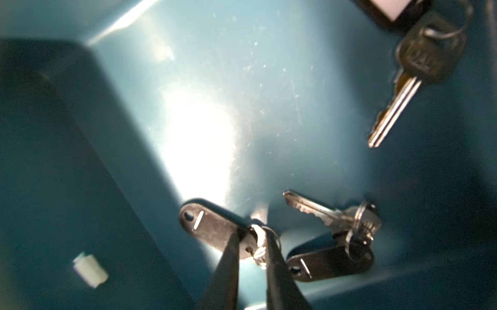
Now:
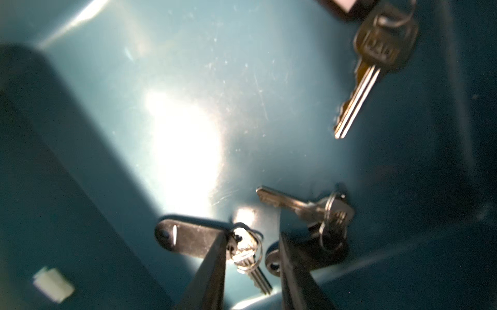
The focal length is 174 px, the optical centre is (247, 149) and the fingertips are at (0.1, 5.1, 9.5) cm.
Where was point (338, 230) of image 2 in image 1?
[365, 240]
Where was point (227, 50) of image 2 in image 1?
[266, 54]
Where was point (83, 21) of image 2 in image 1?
[130, 20]
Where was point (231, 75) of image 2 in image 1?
[269, 78]
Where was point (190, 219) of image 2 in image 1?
[217, 209]
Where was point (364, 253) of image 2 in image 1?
[389, 265]
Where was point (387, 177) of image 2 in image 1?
[419, 190]
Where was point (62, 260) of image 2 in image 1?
[97, 247]
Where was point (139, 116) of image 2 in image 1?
[177, 113]
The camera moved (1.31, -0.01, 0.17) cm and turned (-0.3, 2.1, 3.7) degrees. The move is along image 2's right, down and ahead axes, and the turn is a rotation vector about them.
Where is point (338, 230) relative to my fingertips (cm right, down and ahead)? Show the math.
Match in image 1: (365, 240)
Lens distortion: small
Corrected for the turn = (365, 240) rotated by (0.3, -2.1, -3.7) degrees = (361, 229)
Parallax in x = 361 - 338 = 23 px
Pixels from centre = 361 - 247 = 114 px
Depth = (focal length × move right - pixels from centre × move ahead) / parallax = (174 × 1.31 - 114 × 0.17) / 23 = (227.94 - 19.38) / 23 = 208.56 / 23 = 9.1 cm
Right of the camera ≈ 4.8 cm
Down from the camera ≈ 4.0 cm
Offset = (right, down, depth) - fingertips = (4.8, 4.0, 9.1) - (0.1, 5.1, 9.5) = (4.7, -1.1, -0.4) cm
Is that point where the fingertips would close? maybe
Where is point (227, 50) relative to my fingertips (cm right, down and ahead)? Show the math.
Match in image 1: (266, 54)
Lens distortion: small
Corrected for the turn = (266, 54) rotated by (0.3, -2.1, -3.7) degrees = (253, 52)
Parallax in x = 253 - 227 = 26 px
Pixels from centre = 253 - 247 = 6 px
Depth = (focal length × move right - pixels from centre × move ahead) / parallax = (174 × 1.31 - 6 × 0.17) / 26 = (227.94 - 1.02) / 26 = 226.92 / 26 = 8.7 cm
Right of the camera ≈ -1.0 cm
Down from the camera ≈ -4.6 cm
Offset = (right, down, depth) - fingertips = (-1.0, -4.6, 8.7) - (0.1, 5.1, 9.5) = (-1.1, -9.7, -0.8) cm
Is that point where the fingertips would close? no
